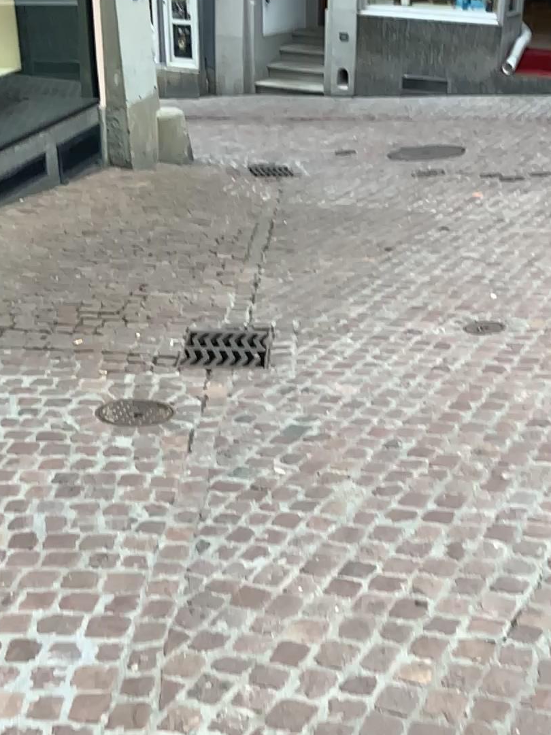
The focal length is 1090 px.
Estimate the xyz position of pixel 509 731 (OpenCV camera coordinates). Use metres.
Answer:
(0.49, 0.77, 2.24)

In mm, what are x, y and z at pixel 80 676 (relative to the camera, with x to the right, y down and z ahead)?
(-454, 719, 2535)

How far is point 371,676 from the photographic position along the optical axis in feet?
8.11

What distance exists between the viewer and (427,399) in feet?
13.4

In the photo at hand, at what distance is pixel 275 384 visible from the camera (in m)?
4.33

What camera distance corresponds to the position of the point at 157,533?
10.4ft

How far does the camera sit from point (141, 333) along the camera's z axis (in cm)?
492

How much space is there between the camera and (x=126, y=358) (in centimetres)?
462

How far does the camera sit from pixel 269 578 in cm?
291

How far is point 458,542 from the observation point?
3.03 metres

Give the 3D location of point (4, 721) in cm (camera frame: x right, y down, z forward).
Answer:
(-59, 77, 238)

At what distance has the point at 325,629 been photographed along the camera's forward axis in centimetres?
266
